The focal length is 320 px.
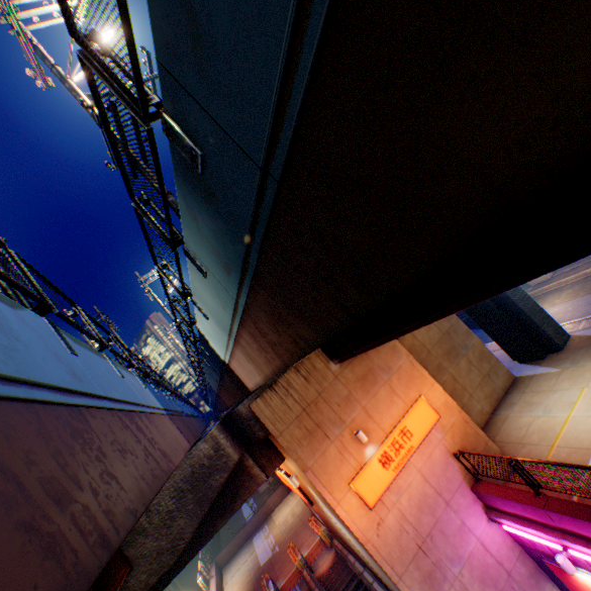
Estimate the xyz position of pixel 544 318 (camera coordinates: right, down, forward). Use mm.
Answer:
(13223, 1241, 17727)

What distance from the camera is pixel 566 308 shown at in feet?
69.4

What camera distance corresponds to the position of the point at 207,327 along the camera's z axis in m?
8.41

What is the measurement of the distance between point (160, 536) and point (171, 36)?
12688 millimetres

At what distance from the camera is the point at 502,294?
17.7 m

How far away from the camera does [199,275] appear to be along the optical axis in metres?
5.61

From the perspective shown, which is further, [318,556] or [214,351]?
[318,556]

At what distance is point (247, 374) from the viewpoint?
8399 millimetres

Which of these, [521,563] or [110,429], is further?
[521,563]

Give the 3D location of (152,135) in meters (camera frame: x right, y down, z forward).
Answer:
(-1.40, -1.55, 3.09)

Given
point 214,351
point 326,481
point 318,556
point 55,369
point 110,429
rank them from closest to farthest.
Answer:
1. point 55,369
2. point 110,429
3. point 214,351
4. point 326,481
5. point 318,556

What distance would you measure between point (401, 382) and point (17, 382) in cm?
1319

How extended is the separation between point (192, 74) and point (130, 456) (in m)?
3.56

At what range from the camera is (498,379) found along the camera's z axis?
18020 millimetres

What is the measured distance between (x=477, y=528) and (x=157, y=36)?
53.2 feet

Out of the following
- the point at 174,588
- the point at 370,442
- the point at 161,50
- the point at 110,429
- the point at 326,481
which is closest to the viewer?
the point at 161,50

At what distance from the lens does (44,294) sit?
169 inches

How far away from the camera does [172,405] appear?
12.1 m

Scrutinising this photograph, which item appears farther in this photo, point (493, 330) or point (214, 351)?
point (493, 330)

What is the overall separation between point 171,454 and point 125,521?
3499 mm

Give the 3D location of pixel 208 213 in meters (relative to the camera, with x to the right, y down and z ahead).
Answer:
(-0.97, -0.91, 3.57)

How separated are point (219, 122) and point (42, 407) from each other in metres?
2.44

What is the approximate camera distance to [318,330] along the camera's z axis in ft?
11.0
